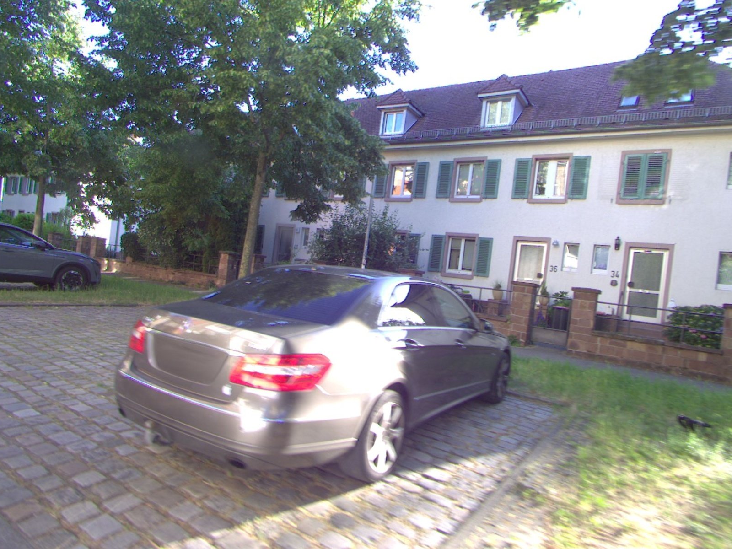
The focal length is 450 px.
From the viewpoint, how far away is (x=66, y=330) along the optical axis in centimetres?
739

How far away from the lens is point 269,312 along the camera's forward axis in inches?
125

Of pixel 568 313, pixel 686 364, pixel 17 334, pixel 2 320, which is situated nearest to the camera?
pixel 17 334

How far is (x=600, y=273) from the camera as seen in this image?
1382cm

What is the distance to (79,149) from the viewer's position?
17504 millimetres

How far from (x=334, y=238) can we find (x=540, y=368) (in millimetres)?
9958

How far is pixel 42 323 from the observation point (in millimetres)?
7827

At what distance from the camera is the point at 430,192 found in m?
17.4

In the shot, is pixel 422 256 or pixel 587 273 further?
pixel 422 256

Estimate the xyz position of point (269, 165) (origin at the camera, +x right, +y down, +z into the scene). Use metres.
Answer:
(-3.01, -3.29, 14.55)

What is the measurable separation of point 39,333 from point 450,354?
247 inches

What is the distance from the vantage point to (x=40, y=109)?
34.9ft

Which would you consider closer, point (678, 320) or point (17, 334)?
point (17, 334)

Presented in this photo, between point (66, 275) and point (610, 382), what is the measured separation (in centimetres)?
1306

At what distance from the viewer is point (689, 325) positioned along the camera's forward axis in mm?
11282

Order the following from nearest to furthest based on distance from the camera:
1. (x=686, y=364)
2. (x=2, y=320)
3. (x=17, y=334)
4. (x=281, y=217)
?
(x=17, y=334), (x=2, y=320), (x=686, y=364), (x=281, y=217)

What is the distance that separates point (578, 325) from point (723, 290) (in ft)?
17.0

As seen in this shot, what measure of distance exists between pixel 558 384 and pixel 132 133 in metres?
9.60

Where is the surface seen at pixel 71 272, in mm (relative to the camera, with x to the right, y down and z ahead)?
(-7742, -29, 12398)

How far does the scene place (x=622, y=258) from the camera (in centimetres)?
1341

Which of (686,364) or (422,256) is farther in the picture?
(422,256)

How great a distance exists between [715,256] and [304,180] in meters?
12.3

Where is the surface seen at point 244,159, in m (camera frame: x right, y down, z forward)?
(-3.31, -3.04, 12.75)
